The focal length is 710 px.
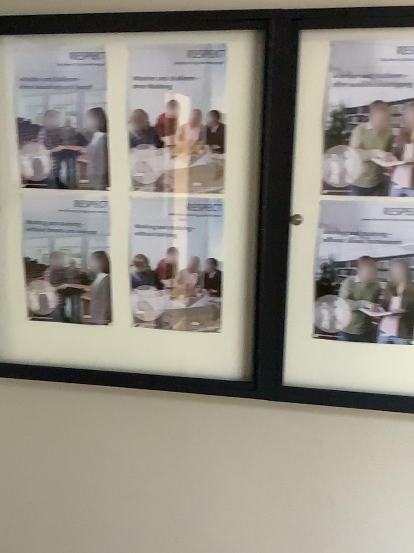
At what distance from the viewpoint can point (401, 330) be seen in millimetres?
2116

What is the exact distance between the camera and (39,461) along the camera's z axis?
8.05 ft

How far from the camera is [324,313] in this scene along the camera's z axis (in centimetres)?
216

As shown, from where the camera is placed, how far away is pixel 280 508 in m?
2.30

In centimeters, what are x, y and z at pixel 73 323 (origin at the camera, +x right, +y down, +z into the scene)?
(-44, 16, 234)

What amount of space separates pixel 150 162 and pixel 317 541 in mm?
1329

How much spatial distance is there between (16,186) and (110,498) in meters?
1.10

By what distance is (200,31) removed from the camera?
2.09m

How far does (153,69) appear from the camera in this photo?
7.07 ft

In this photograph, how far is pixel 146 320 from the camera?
2.29 meters

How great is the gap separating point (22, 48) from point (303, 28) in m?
0.85

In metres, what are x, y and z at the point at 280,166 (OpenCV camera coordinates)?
(0.21, -0.32, 2.09)

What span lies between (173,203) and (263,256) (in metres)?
0.33

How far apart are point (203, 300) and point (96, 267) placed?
364 mm

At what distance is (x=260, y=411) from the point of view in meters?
2.25

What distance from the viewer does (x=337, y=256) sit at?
2.12 metres

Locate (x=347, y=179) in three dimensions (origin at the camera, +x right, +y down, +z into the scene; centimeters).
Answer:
(41, -28, 208)
